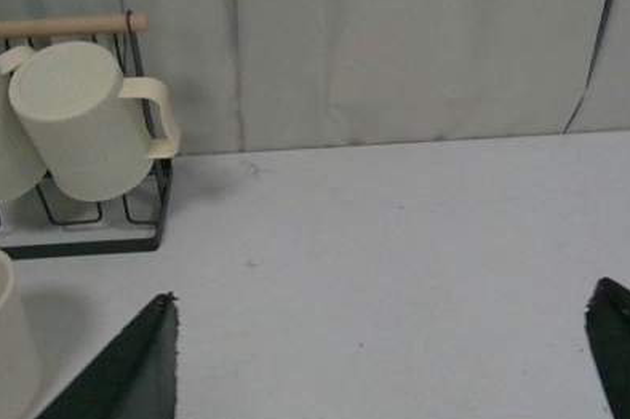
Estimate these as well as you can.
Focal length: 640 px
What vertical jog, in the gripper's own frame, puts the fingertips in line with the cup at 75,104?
Down by 11.1 centimeters
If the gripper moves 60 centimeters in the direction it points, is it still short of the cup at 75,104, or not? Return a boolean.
False
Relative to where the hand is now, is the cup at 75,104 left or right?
left
